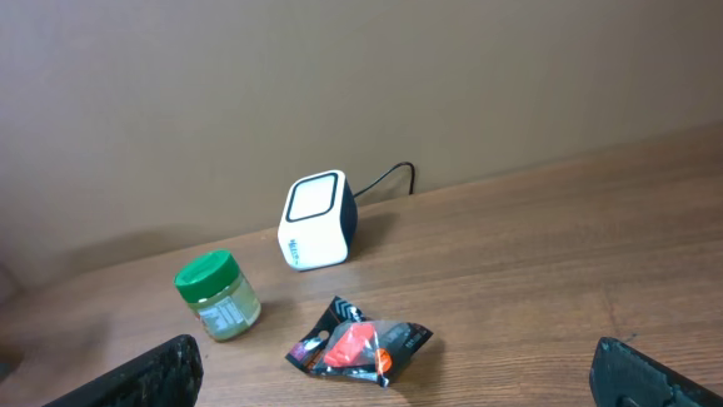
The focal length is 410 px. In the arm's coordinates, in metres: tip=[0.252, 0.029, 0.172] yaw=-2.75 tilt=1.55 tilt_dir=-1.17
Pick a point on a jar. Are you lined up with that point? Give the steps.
Jar: at (213, 284)
Where the gripper would land if lowered vertically: below the image
Offset right in the image ≈ -0.242 m
Offset up in the image ≈ 0.276 m
Image right, in the arm's axes = (cos(yaw), sin(yaw)) = (cos(-2.75), sin(-2.75)) = (-0.924, -0.382)
Image up, in the arm's axes = (-sin(yaw), cos(yaw)) = (0.382, -0.924)
Move = offset right × image right + offset up × image up = -0.242 × (-0.924, -0.382) + 0.276 × (0.382, -0.924) = (0.329, -0.163) m
Target = tip + move = (0.252, 0.029) + (0.329, -0.163) = (0.581, -0.134) m
Distance to move = √(0.329² + (-0.163)²) = 0.367 m
Lined up (within 0.02 m)? 0.367 ≥ 0.02, so no
